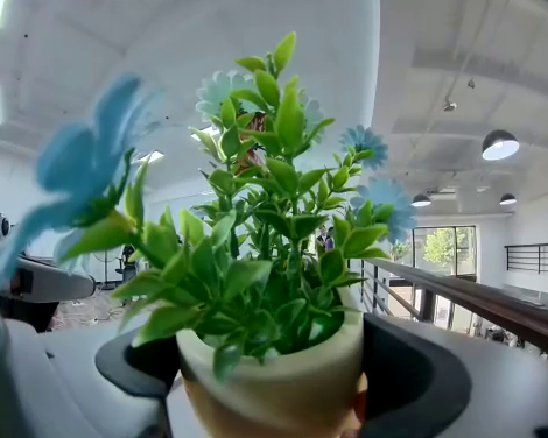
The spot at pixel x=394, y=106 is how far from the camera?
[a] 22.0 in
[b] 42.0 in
b

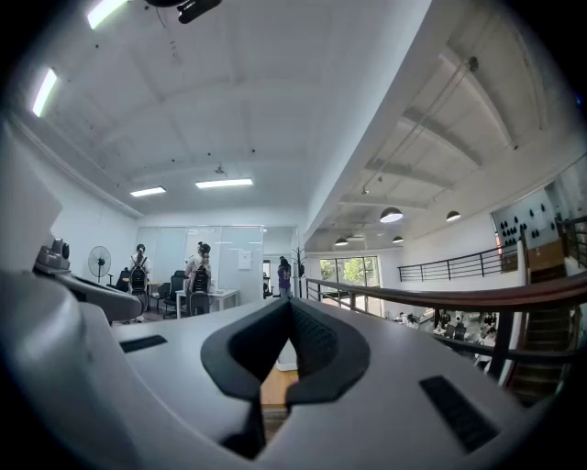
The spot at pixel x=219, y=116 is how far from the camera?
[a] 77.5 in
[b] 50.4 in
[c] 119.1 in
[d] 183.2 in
a

